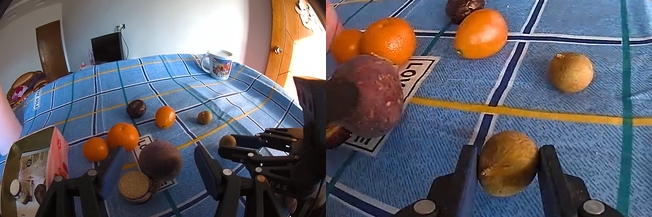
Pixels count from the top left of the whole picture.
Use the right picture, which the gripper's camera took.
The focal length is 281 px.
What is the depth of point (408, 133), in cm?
16.1
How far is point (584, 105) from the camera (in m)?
0.157
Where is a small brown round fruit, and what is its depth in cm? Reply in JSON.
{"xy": [509, 163], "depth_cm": 10.8}
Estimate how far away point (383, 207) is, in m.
0.125
